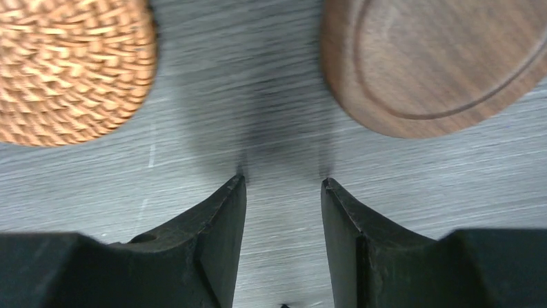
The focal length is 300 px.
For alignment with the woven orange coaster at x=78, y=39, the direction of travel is left.
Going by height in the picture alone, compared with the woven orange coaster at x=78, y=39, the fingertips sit lower.
